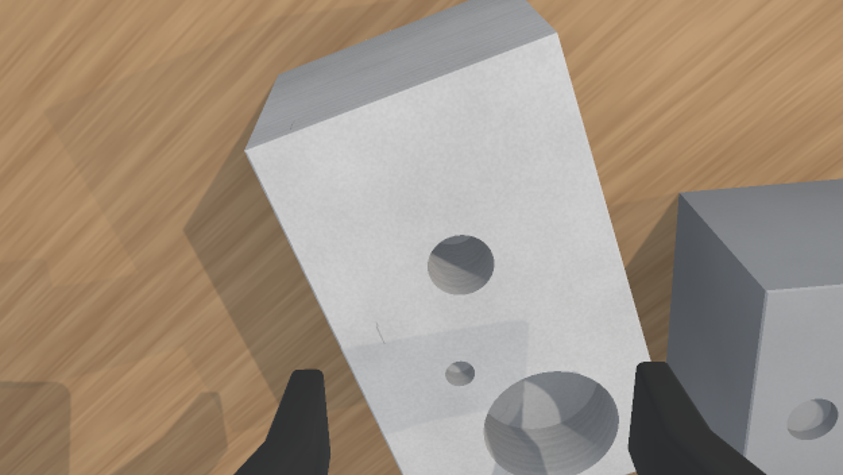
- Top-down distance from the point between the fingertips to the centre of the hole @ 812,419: 9.2 cm
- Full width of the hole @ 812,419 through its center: 1.3 cm
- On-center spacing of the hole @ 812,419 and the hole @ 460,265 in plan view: 10.3 cm
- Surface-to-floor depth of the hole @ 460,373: 0.6 cm
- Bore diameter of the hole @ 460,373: 0.7 cm
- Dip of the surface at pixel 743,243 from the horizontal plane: 90°
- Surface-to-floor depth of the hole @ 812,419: 0.4 cm
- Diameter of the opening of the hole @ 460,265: 1.5 cm
